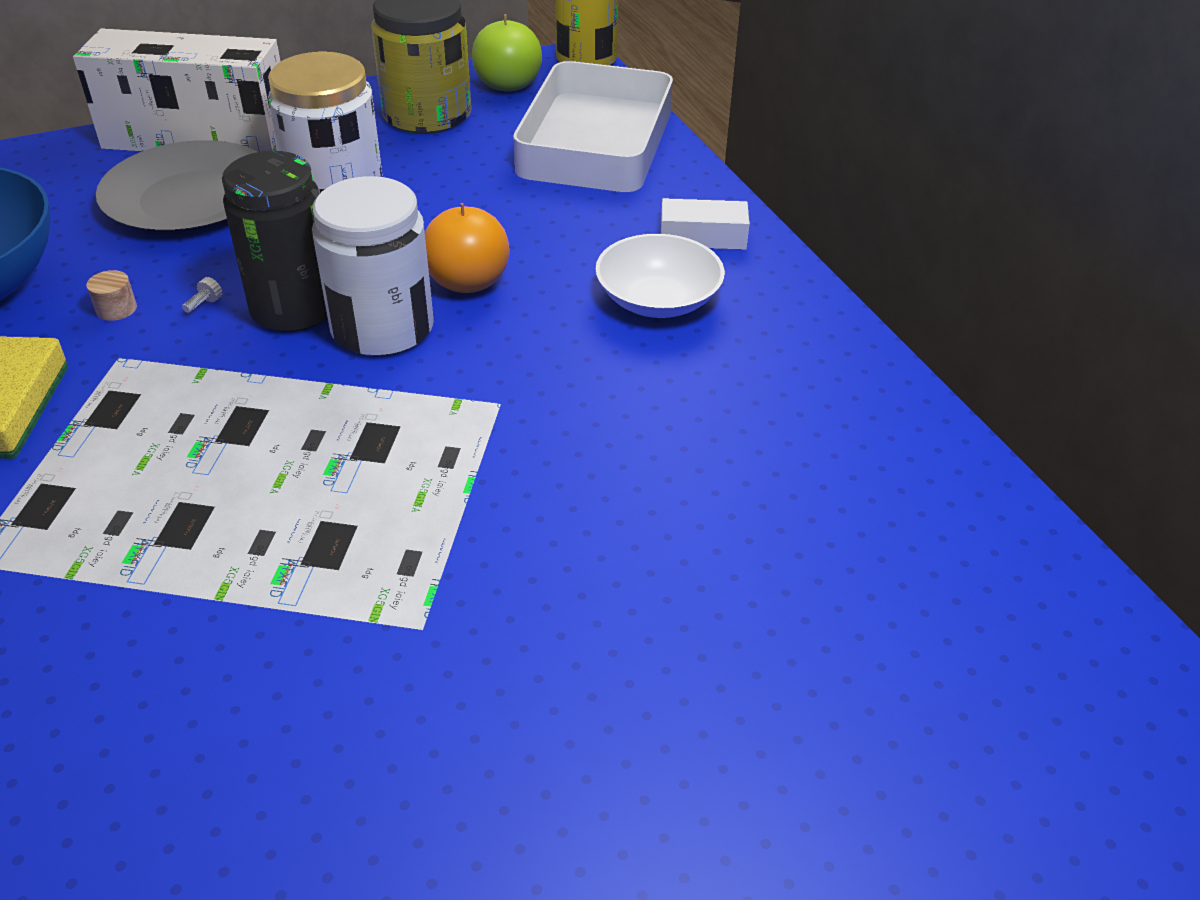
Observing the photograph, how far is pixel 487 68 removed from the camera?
1.170 meters

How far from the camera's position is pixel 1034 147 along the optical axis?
0.987 meters

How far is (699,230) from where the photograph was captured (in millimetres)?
990

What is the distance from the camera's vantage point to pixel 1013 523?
0.771 metres

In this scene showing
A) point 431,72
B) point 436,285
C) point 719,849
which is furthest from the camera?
point 431,72

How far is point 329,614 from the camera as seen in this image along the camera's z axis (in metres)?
0.707

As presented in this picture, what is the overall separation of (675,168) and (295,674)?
0.632 metres

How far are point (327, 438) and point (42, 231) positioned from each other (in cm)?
30.2

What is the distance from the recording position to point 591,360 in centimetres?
88.9

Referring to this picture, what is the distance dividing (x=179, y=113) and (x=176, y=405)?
372 millimetres

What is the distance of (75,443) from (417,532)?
261 mm

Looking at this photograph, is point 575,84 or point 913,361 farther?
point 575,84

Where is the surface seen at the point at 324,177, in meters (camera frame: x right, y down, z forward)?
(-0.239, -0.237, 1.008)

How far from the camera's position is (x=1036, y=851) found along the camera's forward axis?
1.973 feet

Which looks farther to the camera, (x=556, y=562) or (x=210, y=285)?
(x=210, y=285)

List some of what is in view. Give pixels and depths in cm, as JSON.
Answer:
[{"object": "plate", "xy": [170, 185], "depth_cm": 105.7}, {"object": "bowl", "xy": [659, 274], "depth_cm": 96.5}]

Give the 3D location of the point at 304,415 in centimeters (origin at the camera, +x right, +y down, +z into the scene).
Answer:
(-21.3, -2.5, 83.8)

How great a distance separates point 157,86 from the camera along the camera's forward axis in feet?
3.472
